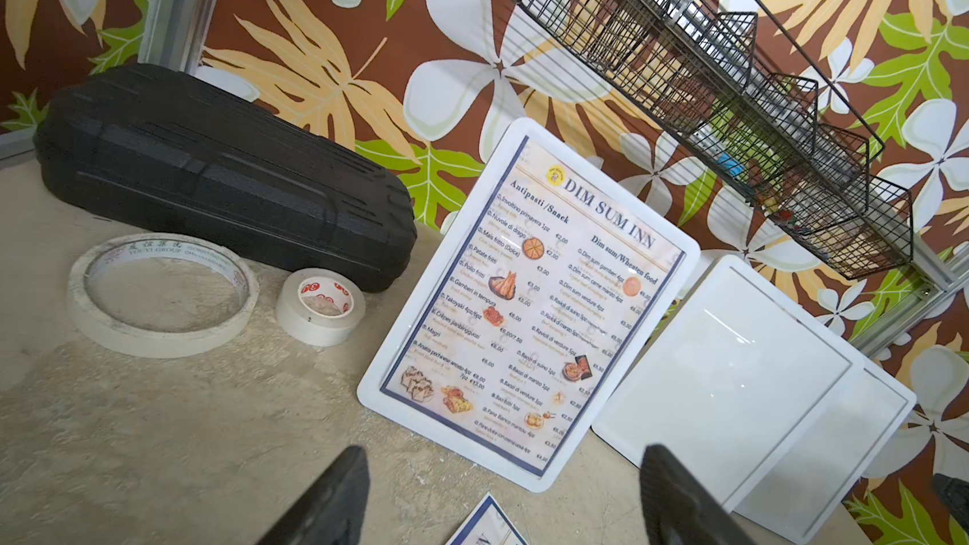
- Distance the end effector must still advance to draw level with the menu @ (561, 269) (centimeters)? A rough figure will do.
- About 18 cm along the axis.
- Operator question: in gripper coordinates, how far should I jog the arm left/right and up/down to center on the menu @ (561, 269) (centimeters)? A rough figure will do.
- Shift 4 cm to the right and 5 cm down.
